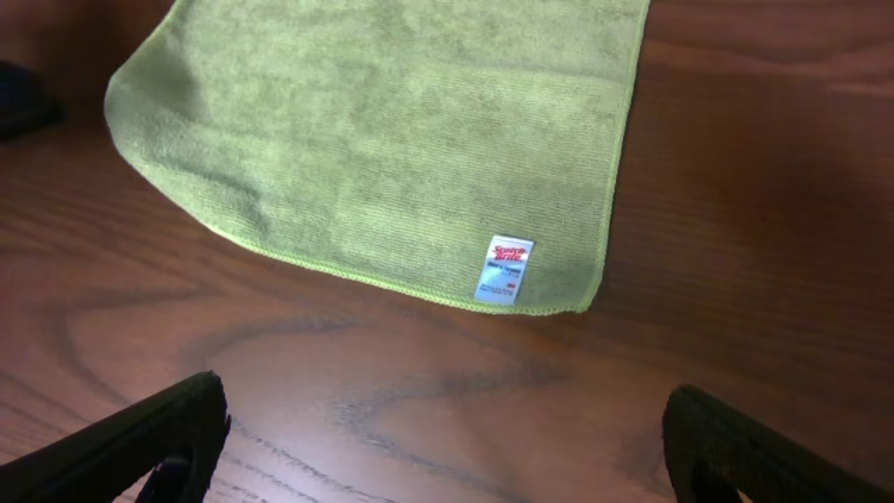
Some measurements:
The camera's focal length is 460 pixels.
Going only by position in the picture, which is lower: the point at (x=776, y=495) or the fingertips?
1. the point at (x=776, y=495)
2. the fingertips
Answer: 1
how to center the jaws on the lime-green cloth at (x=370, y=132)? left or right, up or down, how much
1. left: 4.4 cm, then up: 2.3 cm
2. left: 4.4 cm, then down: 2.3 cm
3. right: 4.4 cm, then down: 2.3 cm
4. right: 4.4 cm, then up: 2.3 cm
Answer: 1
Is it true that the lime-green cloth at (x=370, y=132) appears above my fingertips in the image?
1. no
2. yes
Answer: 2
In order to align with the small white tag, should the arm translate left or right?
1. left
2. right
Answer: 2
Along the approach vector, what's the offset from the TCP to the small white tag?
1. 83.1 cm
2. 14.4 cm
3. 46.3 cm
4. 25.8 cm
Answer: 2
